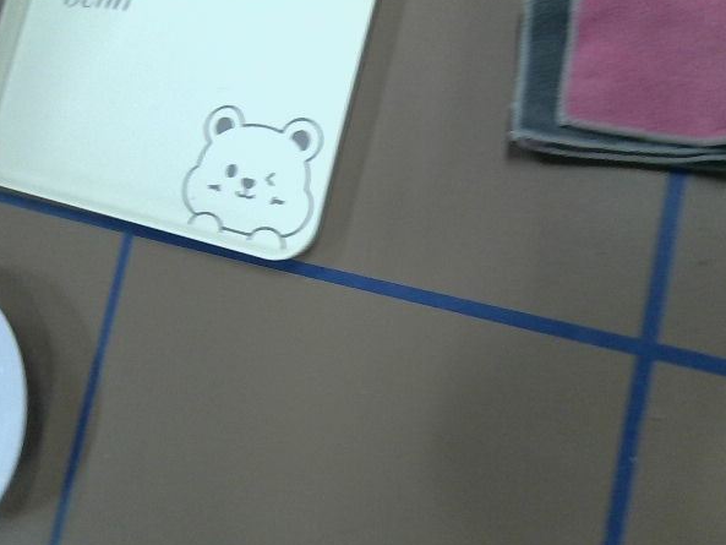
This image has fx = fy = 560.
### What depth does the camera see the surface at (676, 83) at?
A) 500 mm
B) 333 mm
B

### What depth does the camera see the surface at (255, 54) at?
A) 1006 mm
B) 273 mm
C) 652 mm
D) 422 mm
D

### What depth does the camera see the surface at (83, 50) at?
A) 475 mm
B) 293 mm
A

### What depth does the camera see the surface at (720, 75) at?
A) 326 mm
B) 486 mm
C) 218 mm
A

